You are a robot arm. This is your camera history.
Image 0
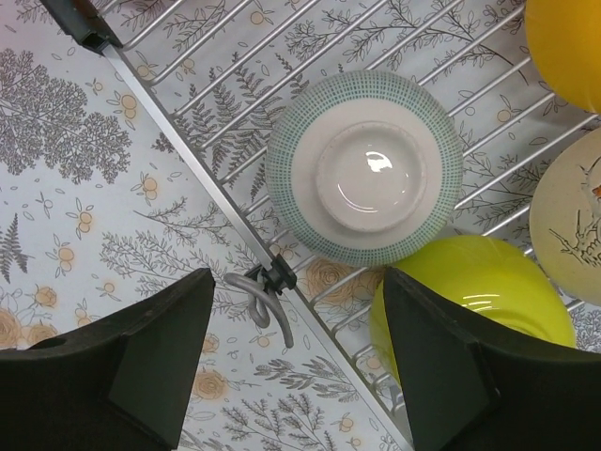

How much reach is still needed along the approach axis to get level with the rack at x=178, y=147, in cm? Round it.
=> 8 centimeters
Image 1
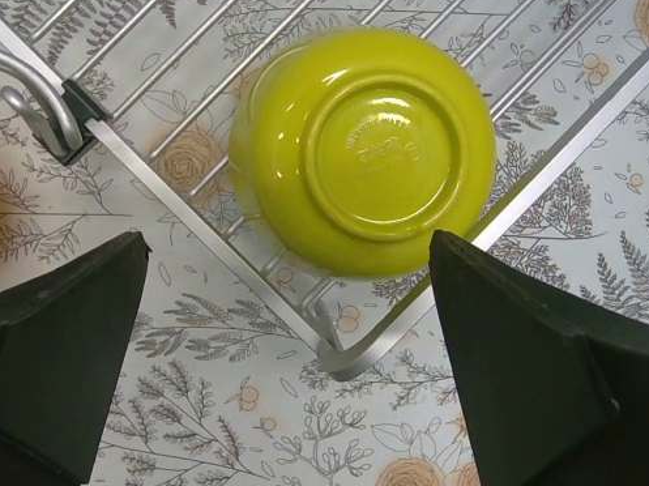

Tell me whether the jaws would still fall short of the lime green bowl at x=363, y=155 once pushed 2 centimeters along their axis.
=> Yes
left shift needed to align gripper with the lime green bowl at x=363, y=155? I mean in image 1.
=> No
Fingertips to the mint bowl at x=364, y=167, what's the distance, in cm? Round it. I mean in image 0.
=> 6 centimeters
